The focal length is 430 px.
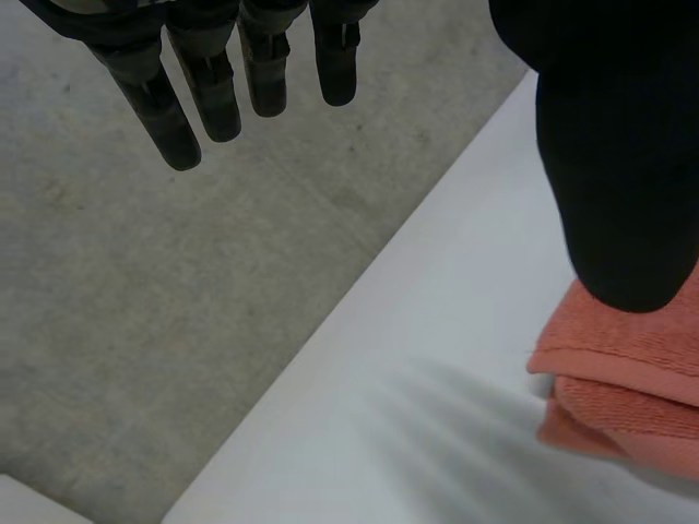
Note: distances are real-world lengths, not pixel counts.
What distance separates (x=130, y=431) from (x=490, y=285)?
540 mm

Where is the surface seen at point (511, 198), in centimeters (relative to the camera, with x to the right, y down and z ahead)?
(18.9, -7.9, 50.2)

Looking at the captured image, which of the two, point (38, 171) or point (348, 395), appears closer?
point (348, 395)

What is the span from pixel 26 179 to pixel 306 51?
17.20 inches

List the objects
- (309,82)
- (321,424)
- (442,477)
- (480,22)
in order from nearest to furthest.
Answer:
(442,477) → (321,424) → (309,82) → (480,22)

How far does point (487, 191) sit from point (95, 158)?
53.3 cm

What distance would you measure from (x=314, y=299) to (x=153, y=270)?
0.801ft

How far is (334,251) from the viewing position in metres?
0.707

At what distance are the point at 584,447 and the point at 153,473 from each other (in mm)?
605

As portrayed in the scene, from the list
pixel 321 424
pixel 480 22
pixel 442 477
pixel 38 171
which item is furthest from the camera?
pixel 480 22

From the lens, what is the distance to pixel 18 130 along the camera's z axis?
1.802 ft

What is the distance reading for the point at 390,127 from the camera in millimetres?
733

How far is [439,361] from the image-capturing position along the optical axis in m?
0.392

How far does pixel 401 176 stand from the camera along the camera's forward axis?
0.744 metres

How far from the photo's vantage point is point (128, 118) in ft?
1.946

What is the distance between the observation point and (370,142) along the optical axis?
722 millimetres

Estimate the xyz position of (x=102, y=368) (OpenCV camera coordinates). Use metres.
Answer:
(-0.347, 0.144, 0.595)

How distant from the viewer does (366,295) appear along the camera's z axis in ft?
2.101

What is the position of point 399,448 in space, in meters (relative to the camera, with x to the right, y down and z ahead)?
(0.040, 0.150, 0.350)

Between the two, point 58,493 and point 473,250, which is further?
point 58,493

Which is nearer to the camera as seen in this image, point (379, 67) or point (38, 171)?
point (38, 171)

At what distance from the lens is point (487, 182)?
0.591m

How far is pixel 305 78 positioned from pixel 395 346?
1.496ft
